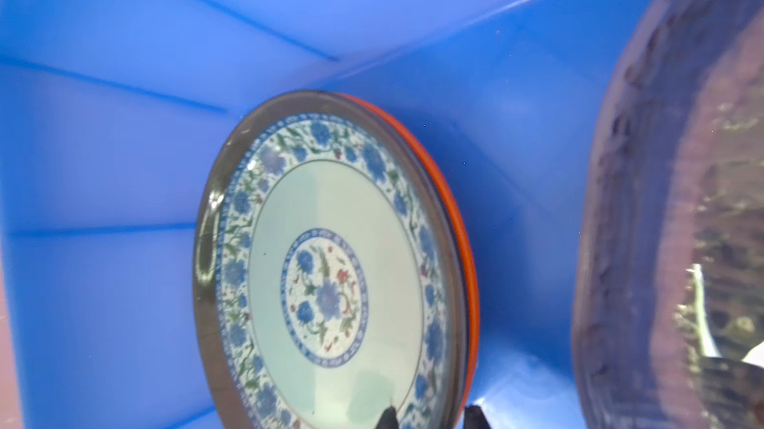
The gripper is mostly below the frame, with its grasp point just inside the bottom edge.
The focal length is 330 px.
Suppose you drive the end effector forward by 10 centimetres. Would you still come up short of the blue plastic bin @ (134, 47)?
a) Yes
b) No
b
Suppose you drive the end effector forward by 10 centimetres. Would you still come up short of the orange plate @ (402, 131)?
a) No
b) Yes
a
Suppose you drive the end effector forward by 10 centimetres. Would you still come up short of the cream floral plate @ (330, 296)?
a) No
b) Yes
a
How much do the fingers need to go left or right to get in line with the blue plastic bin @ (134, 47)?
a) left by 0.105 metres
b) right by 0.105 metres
a
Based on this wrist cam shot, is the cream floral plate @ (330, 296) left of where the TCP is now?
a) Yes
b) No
a
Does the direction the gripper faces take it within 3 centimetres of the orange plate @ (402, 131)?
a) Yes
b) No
b
